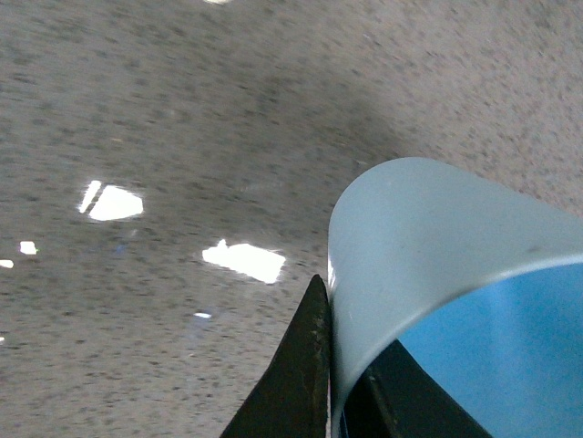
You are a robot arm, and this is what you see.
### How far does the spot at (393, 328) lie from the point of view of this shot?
approx. 6.2 centimeters

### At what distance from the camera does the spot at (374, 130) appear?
approx. 16.9 centimeters

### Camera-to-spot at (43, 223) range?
approx. 13.8 centimeters

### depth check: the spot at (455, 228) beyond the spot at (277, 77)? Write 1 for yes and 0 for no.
0

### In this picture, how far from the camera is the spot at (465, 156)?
approx. 18.7 centimeters

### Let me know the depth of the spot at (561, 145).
approx. 20.5 centimeters

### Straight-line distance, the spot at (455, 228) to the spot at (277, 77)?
approx. 10.6 centimeters

